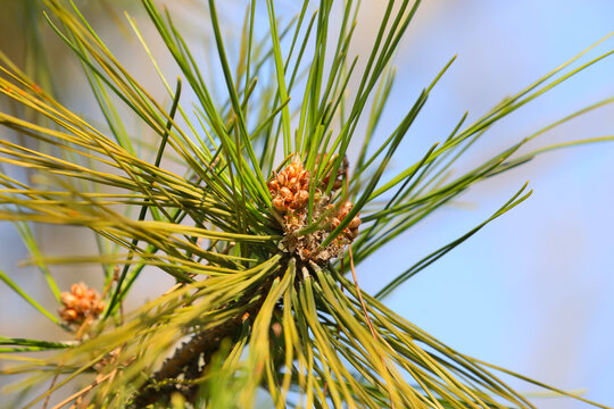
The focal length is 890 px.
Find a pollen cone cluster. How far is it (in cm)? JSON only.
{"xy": [322, 211], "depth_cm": 28.9}
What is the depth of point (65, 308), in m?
0.35
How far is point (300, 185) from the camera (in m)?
0.29
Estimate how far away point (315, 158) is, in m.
0.30
